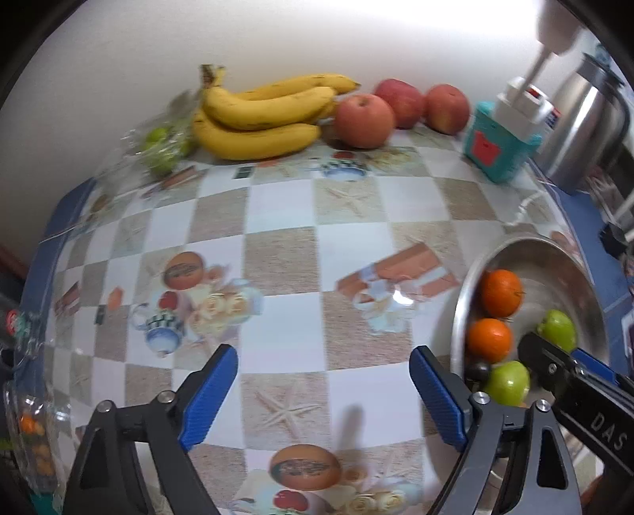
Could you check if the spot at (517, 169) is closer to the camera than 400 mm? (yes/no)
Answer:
Yes
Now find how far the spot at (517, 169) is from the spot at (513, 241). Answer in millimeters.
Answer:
149 mm
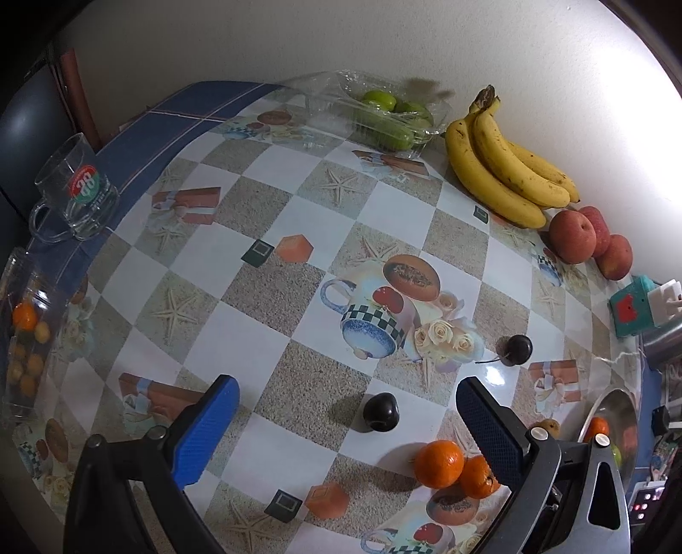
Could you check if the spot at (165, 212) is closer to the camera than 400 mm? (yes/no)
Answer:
Yes
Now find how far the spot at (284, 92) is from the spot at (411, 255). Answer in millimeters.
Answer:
368 mm
